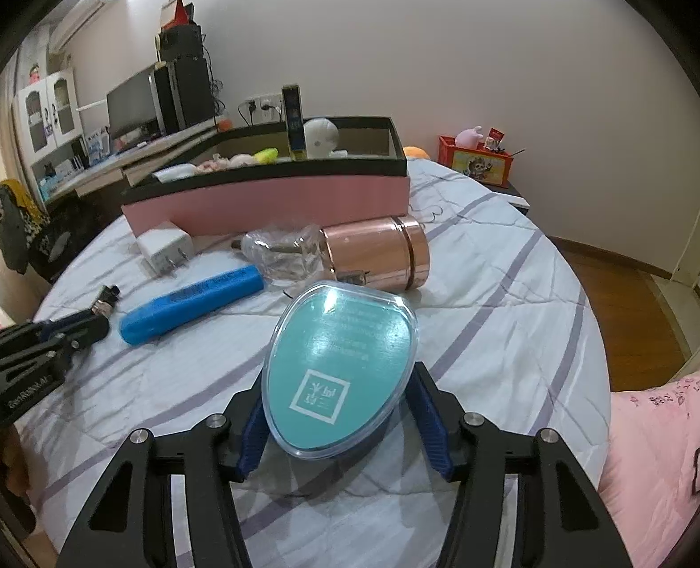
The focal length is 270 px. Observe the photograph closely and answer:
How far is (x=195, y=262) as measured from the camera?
0.192m

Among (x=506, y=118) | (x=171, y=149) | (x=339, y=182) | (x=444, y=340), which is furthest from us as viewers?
(x=506, y=118)

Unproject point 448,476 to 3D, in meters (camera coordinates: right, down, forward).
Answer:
(0.028, 0.053, 0.060)

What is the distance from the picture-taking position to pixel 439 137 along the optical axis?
3.736 ft

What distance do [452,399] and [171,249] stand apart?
0.216 meters

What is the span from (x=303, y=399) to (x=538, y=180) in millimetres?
1675

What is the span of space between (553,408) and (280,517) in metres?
0.129

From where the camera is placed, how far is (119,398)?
4.01 inches

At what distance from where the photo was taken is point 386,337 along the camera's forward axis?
96 mm

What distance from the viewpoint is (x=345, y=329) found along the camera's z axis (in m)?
0.099

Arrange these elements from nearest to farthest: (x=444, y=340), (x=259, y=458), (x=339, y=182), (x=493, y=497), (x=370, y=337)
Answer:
(x=493, y=497), (x=259, y=458), (x=370, y=337), (x=444, y=340), (x=339, y=182)

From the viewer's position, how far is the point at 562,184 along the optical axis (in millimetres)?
1169

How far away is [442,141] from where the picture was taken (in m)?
1.101

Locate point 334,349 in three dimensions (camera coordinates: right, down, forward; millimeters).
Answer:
(-5, 23, 95)

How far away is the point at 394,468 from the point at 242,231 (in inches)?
8.14

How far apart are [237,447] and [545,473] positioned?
3.36 inches

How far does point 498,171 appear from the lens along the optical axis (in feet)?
3.404

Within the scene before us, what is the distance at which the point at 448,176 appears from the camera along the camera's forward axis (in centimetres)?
29.7

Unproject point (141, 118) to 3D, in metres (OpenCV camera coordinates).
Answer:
(-1.156, -0.963, 0.993)

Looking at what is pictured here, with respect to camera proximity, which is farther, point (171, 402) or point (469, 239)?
point (469, 239)

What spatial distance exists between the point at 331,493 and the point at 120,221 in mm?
404

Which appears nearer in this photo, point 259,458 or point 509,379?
point 259,458
